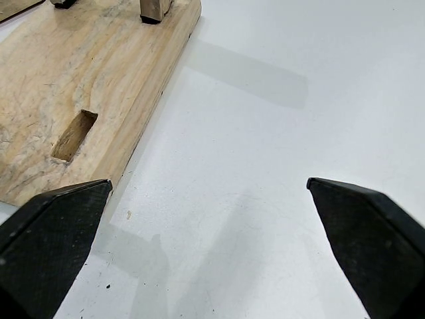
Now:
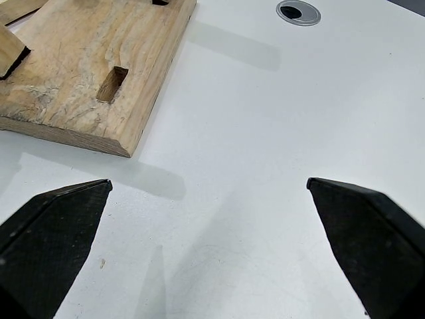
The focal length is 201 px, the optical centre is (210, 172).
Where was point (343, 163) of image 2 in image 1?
[357, 105]
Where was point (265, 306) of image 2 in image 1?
[289, 245]
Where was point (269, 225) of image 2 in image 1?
[285, 170]
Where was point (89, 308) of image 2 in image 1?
[111, 259]
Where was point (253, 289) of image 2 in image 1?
[274, 230]
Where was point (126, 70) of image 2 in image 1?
moved
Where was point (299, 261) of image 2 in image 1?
hidden
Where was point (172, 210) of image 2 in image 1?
[184, 163]
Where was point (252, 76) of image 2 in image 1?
[254, 30]
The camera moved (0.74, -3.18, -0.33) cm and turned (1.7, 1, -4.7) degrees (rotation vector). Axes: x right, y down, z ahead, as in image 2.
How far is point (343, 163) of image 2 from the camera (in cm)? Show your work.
Same point in image 1: (357, 105)
Lens distortion: small
Corrected for the turn = (357, 105) rotated by (-1.7, -1, 4.7) degrees = (355, 124)
Parallax in y = 124 - 163 = -39 px
Pixels from centre = 124 - 172 = -48 px
Depth = (focal length · move down - pixels from centre · move ahead) / parallax = (201 · (-3.18) - (-48) · (-0.33)) / (-39) = (-639.18 - 15.84) / (-39) = -655.02 / (-39) = 16.8 cm
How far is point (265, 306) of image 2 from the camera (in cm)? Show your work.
Same point in image 1: (289, 245)
Lens distortion: small
Corrected for the turn = (289, 245) rotated by (-1.7, -1, 4.7) degrees = (279, 257)
Parallax in y = 257 - 306 = -49 px
Pixels from centre = 257 - 172 = 85 px
Depth = (focal length · move down - pixels from centre · move ahead) / parallax = (201 · (-3.18) - 85 · (-0.33)) / (-49) = (-639.18 - (-28.05)) / (-49) = -611.13 / (-49) = 12.5 cm
